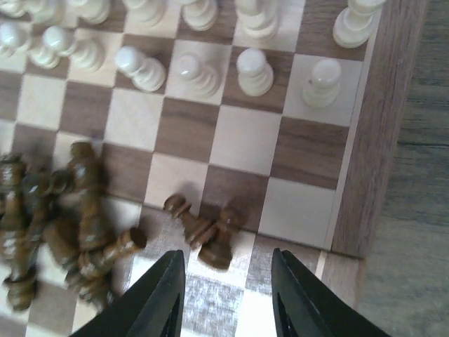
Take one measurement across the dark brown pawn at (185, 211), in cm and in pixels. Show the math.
Actual size ≈ 2.7 cm
Opposite edges: (174, 194), (206, 242)
Apparent size = √((206 − 174)² + (242 − 194)²) = 58 px
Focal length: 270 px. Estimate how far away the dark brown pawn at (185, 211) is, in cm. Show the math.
Distance from the camera = focal length × actual size / apparent size = 270 × 2.7 / 58 = 12.6 cm
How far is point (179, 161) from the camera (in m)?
0.141
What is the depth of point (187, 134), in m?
0.140
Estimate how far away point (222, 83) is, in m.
0.136
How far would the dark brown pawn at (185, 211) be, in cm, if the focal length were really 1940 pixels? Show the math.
Distance from the camera = focal length × actual size / apparent size = 1940 × 2.7 / 58 = 90.3 cm
